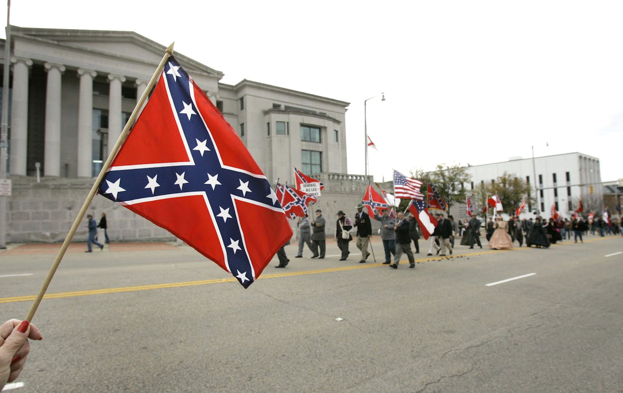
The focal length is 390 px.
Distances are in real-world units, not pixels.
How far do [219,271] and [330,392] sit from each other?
7.32m

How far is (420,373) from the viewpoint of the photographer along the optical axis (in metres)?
4.04

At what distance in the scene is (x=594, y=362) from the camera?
448cm

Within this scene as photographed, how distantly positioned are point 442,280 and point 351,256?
6.06 meters

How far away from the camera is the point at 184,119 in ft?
10.8

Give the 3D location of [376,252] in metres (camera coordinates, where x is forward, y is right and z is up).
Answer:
(17.70, 2.94, -2.52)

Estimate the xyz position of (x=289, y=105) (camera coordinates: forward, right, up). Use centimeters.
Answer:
(4416, -248, 1020)

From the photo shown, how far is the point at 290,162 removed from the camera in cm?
4081

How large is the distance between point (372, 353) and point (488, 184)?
5229cm

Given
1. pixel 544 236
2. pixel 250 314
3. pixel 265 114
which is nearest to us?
pixel 250 314

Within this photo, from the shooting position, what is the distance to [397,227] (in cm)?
1192

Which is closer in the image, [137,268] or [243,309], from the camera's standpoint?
[243,309]

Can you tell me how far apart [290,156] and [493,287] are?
33.2 m

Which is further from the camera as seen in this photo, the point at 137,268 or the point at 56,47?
the point at 56,47

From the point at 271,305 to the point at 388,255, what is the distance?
6.74 metres

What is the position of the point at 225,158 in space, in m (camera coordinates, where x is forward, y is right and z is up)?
(3.37, -0.74, 0.32)

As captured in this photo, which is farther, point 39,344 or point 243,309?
point 243,309

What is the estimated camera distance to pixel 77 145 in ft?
107

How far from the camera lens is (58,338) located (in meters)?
4.87

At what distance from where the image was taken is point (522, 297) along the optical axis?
784cm

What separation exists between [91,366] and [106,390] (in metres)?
0.68

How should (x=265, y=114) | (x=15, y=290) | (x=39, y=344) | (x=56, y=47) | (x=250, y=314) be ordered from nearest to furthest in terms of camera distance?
1. (x=39, y=344)
2. (x=250, y=314)
3. (x=15, y=290)
4. (x=56, y=47)
5. (x=265, y=114)

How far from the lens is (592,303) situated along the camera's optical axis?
24.4 feet
